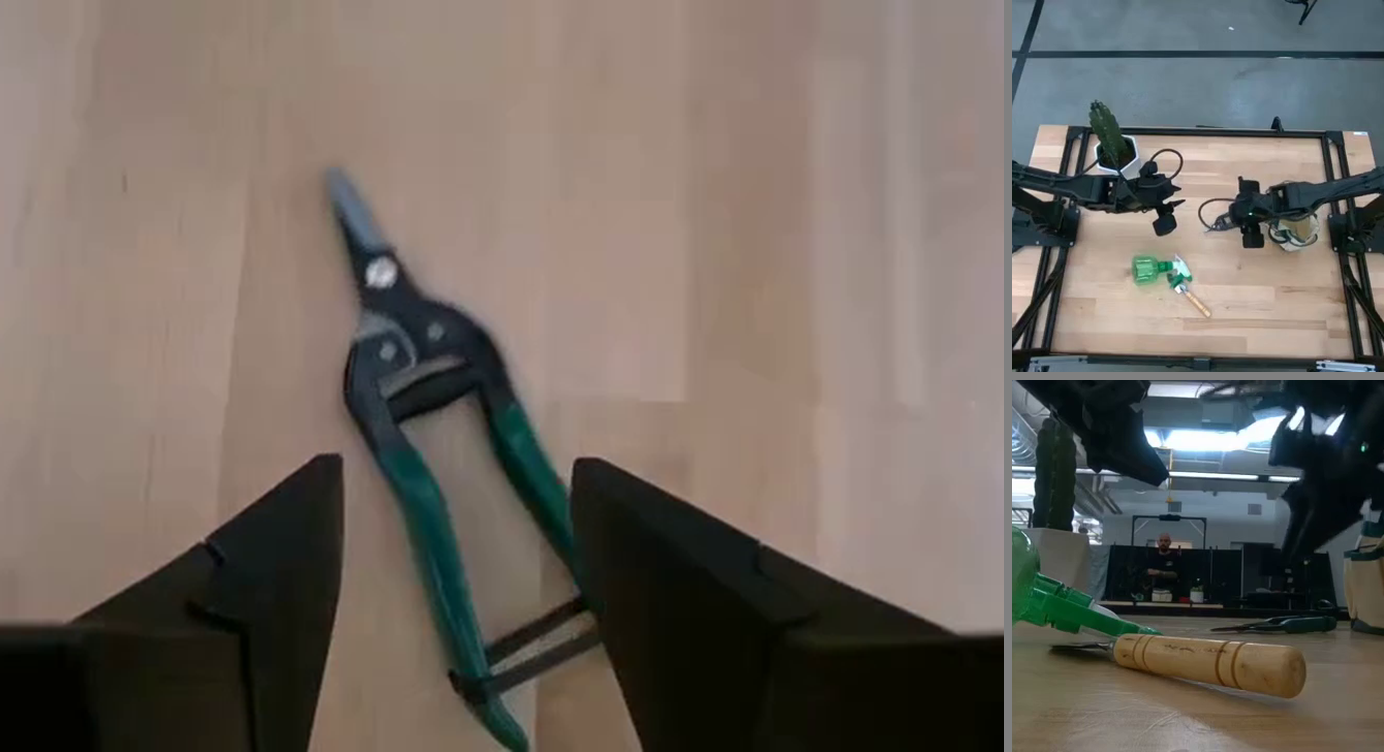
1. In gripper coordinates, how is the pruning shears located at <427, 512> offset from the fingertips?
4 mm to the left, then 46 mm down, then 67 mm forward
